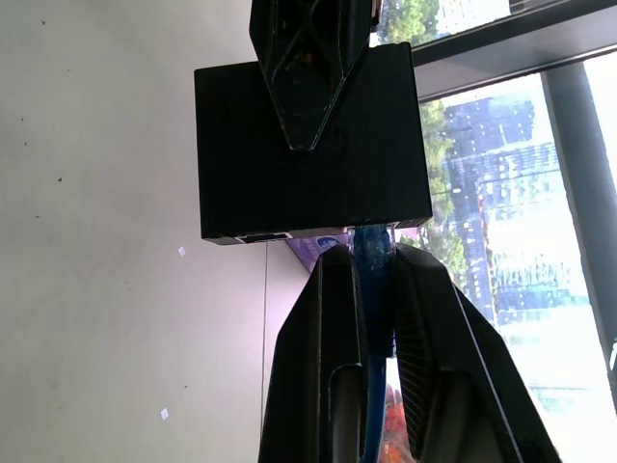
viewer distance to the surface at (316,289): 8 cm.
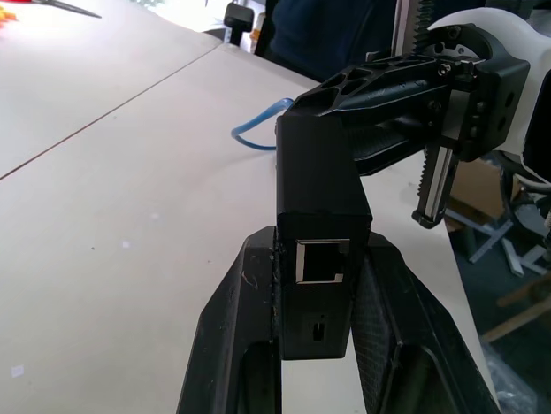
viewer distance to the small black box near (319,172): 9 cm.
